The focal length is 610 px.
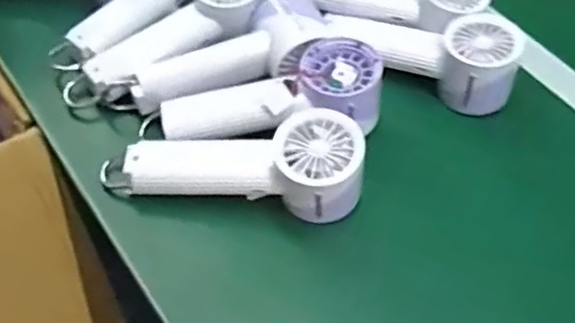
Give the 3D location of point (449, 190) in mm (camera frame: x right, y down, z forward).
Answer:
(153, 28, 582)

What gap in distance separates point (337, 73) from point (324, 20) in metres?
0.087

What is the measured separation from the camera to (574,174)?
1.794 ft

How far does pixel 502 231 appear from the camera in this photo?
564 mm

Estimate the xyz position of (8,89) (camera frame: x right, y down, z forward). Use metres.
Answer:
(-0.240, -0.062, 0.530)

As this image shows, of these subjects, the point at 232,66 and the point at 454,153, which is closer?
the point at 232,66

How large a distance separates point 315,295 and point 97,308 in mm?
204

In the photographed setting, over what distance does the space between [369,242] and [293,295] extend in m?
0.087

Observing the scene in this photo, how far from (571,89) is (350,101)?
238 mm

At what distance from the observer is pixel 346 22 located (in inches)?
21.89

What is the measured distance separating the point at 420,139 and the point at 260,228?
0.175 metres

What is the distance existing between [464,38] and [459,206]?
16.0 centimetres

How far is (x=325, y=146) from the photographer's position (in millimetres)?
433

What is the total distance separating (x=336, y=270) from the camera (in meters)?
0.581

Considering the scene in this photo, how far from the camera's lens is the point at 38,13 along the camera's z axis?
641 mm

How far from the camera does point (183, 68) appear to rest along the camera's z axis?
497 mm

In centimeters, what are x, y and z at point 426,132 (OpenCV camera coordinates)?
(13.2, -2.8, 58.5)

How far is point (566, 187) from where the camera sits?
0.548 meters

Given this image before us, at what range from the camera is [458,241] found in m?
0.574

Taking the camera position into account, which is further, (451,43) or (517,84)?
(517,84)
